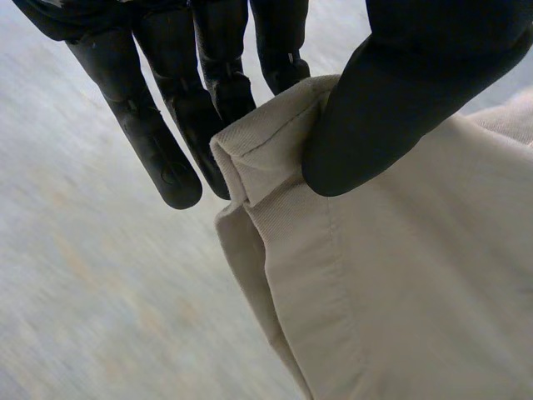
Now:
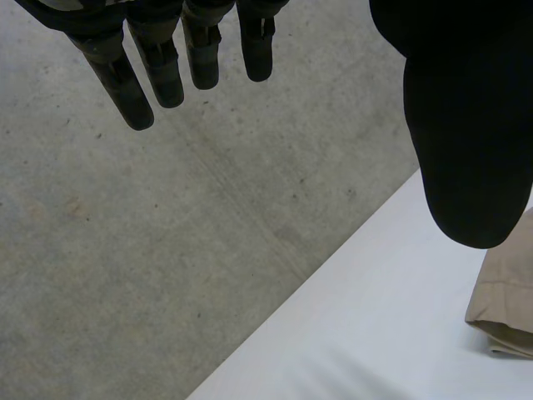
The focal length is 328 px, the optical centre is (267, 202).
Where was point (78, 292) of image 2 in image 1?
out of view
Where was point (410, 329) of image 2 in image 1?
out of view
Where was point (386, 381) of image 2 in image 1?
out of view
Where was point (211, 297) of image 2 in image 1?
out of view
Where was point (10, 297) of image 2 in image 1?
out of view
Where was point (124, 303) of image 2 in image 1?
out of view
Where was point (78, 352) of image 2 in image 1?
out of view
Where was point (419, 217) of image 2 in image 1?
out of view
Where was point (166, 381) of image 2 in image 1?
out of view
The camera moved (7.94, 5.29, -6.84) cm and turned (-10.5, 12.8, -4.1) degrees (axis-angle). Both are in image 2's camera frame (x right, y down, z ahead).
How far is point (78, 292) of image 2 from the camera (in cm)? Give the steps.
Match in image 1: out of view, so can't triangulate
Depth ~ 58.3 cm
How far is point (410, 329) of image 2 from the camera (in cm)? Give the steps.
Match in image 1: out of view, so can't triangulate
Depth ~ 34.8 cm
